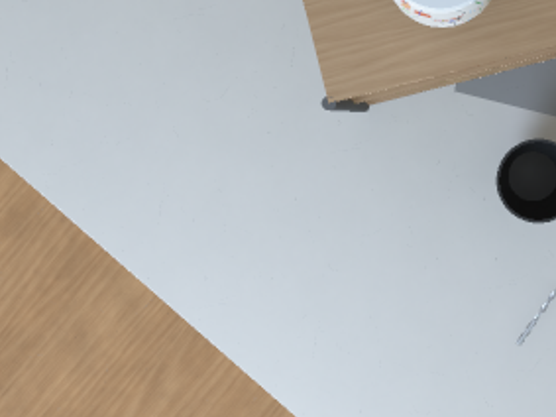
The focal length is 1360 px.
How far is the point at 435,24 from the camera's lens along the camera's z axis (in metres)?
1.02

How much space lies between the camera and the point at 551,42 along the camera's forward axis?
3.406 feet

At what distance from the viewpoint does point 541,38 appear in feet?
3.41

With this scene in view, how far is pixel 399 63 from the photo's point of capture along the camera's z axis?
1.05m

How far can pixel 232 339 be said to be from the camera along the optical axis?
147.7 centimetres
